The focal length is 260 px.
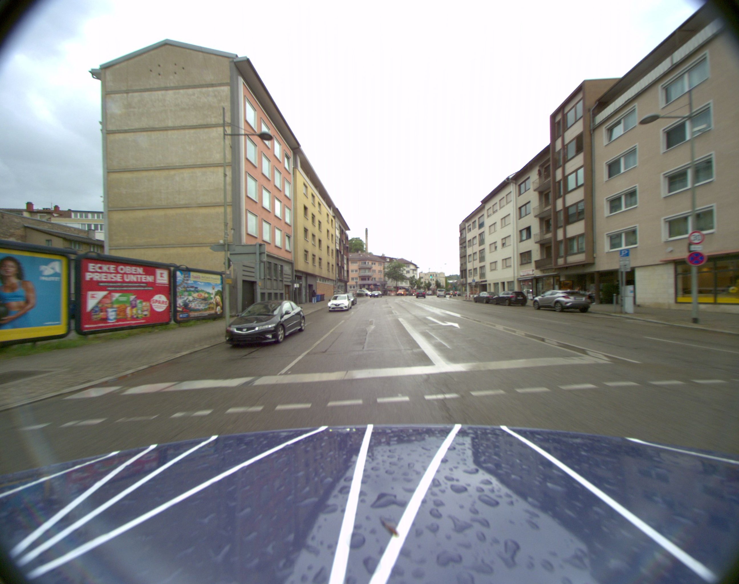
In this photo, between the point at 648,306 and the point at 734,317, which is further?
the point at 648,306

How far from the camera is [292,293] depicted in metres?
28.2

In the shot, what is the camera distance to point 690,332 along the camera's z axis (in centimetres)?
971

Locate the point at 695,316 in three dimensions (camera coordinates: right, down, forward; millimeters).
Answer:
(16603, 1078, 13285)

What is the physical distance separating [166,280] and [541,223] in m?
33.8

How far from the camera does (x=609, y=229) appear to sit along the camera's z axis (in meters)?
20.2

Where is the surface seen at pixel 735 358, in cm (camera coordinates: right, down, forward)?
(826, 143, 588)

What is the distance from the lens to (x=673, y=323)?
11675 millimetres

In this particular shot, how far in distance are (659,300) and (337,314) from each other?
21.6 m

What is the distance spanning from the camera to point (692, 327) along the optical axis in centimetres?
1039

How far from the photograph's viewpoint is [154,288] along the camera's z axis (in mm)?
11674

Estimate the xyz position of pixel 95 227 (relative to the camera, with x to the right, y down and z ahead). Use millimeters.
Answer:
(-49238, -11982, 46362)

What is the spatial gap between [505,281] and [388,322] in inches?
1224

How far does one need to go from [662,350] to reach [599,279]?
18946 millimetres

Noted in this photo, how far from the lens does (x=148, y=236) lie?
18601 millimetres

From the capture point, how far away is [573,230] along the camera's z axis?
23.6 m

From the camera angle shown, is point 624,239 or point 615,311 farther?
point 624,239

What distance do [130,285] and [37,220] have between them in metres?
43.4

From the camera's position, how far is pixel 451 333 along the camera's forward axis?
373 inches

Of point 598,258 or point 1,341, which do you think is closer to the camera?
point 1,341

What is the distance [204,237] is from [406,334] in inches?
652

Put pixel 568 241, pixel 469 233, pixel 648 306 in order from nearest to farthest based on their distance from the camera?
pixel 648 306 < pixel 568 241 < pixel 469 233

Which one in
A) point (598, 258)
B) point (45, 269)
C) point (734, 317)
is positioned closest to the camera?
point (45, 269)
